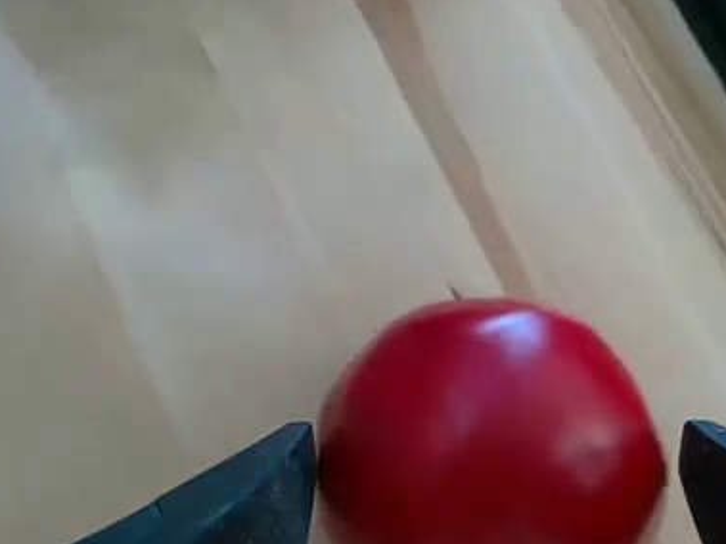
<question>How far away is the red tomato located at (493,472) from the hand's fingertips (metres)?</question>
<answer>0.011m</answer>
